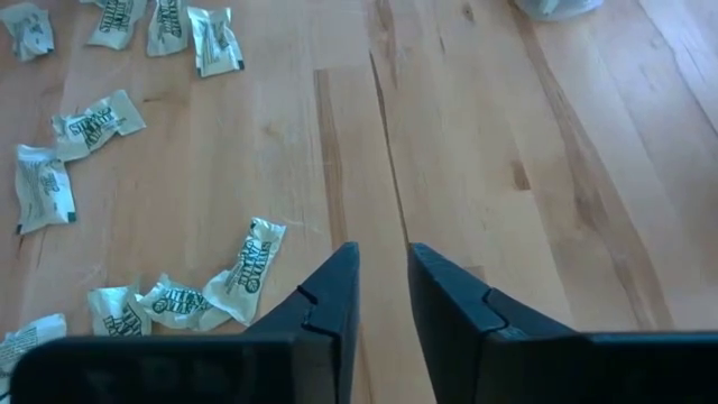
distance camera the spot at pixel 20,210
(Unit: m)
0.221 m
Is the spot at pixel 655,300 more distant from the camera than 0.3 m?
no
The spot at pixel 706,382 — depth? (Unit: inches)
1.4 in
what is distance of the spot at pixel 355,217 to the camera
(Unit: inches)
8.9 in
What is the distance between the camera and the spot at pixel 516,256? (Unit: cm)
21.8 cm
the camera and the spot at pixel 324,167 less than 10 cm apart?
no
